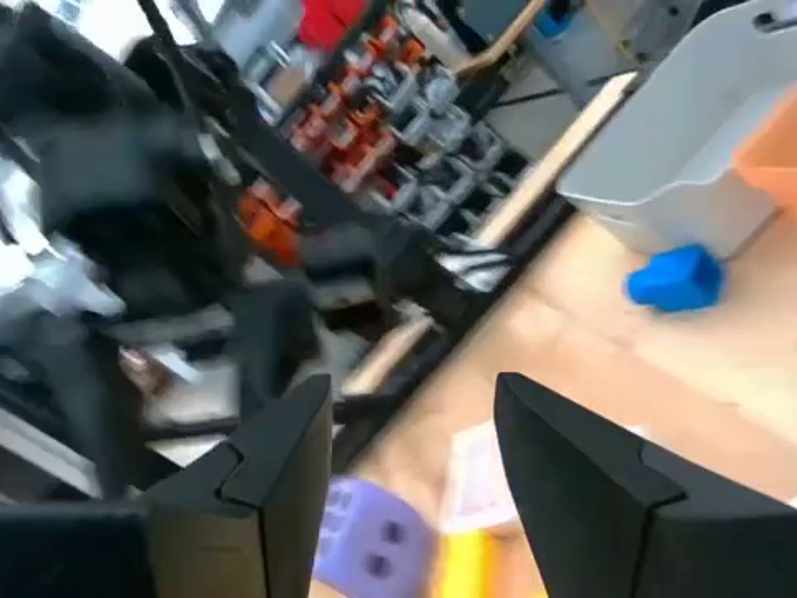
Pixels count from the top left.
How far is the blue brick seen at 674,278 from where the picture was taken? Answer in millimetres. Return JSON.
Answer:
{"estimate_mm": 363}
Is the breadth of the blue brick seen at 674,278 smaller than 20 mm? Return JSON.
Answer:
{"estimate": false}
